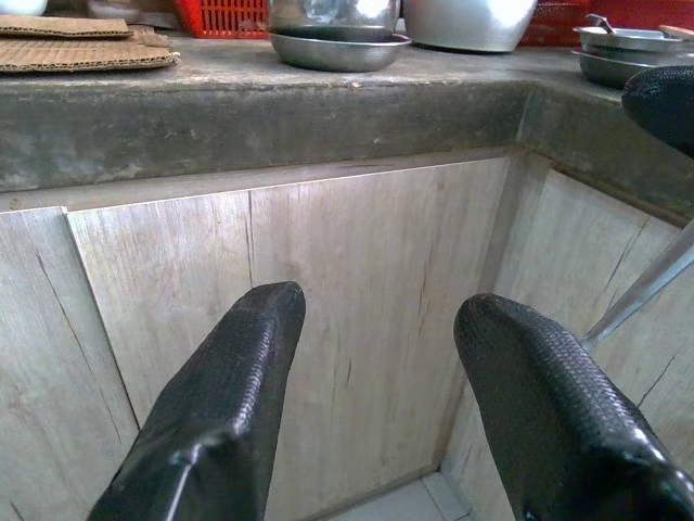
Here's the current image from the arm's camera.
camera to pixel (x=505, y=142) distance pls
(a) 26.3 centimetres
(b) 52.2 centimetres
b

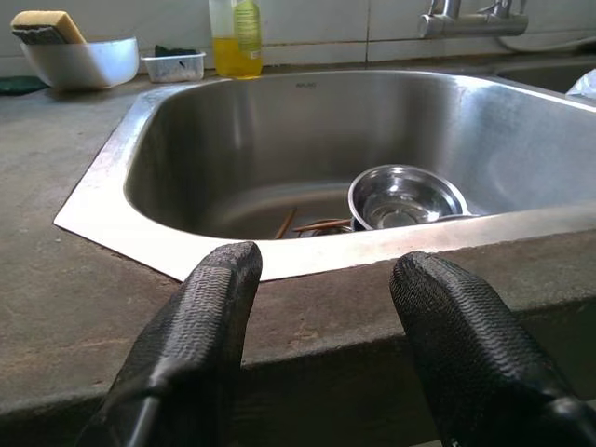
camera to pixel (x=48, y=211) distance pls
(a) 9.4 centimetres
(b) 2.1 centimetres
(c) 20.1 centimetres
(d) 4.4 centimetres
c

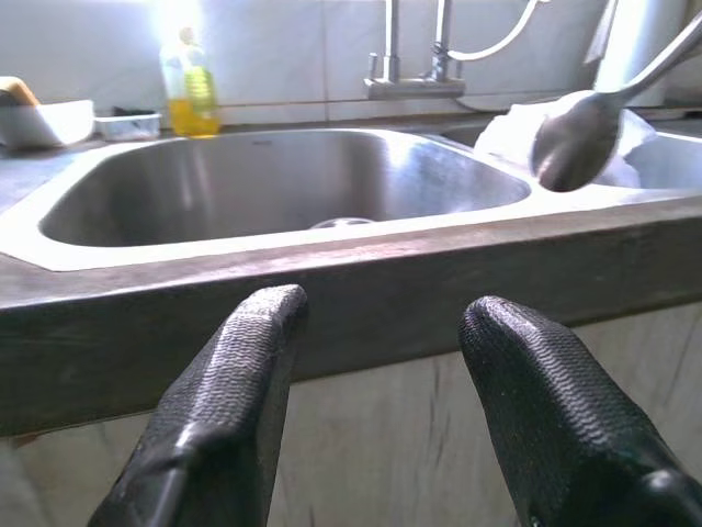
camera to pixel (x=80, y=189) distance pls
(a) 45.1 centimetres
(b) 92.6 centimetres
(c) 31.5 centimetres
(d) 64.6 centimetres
a

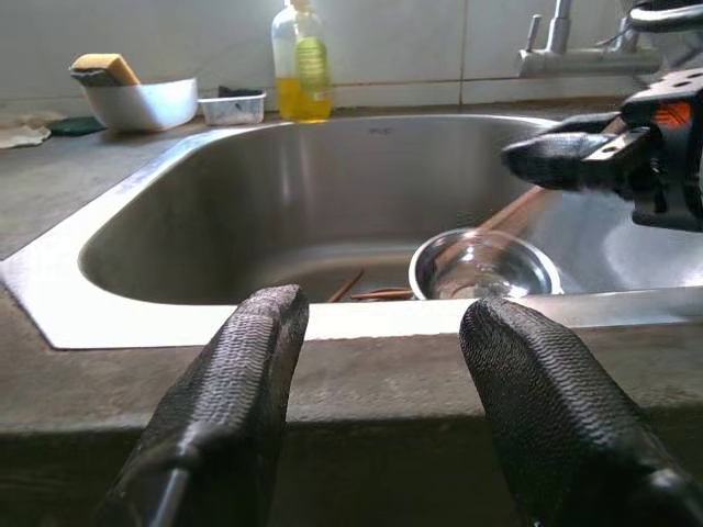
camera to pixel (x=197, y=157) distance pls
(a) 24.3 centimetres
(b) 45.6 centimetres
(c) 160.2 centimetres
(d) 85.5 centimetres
b

